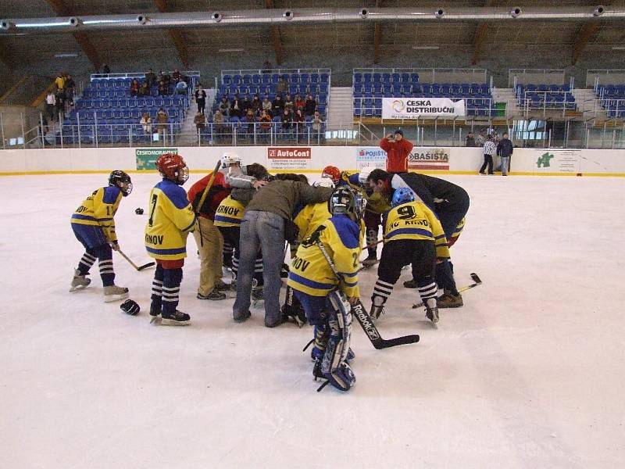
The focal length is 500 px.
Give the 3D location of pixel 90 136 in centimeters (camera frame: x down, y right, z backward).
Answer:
(-376, -853, -1931)

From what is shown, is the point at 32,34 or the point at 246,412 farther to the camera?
the point at 32,34

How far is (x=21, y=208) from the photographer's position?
10.8 meters

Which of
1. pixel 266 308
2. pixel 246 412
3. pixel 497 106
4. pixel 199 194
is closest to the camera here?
pixel 246 412

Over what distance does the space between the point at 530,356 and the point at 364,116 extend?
17845mm

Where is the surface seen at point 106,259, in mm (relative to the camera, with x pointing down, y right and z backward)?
(250, -2027, -4957)

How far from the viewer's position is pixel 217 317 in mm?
4512

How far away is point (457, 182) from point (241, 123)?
814 centimetres

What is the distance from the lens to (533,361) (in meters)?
3.58

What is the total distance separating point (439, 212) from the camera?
198 inches

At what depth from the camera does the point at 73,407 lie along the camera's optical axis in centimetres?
295

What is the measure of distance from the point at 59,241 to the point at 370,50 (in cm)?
2140

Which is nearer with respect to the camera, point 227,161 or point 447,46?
point 227,161

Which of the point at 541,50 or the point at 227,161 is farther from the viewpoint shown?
the point at 541,50

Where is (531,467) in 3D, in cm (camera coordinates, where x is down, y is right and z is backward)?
(112, 105, -241)

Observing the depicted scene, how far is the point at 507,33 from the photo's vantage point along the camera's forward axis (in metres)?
24.3

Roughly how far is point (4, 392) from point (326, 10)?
21.7 meters

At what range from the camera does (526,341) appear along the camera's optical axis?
12.9 ft

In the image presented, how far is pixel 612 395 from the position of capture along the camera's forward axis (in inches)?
121

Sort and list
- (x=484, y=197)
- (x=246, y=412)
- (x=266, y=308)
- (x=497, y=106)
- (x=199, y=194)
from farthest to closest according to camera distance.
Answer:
(x=497, y=106) → (x=484, y=197) → (x=199, y=194) → (x=266, y=308) → (x=246, y=412)

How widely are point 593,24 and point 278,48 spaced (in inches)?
575

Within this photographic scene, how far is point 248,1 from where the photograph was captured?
22750 mm

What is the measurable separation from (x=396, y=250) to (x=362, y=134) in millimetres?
14702
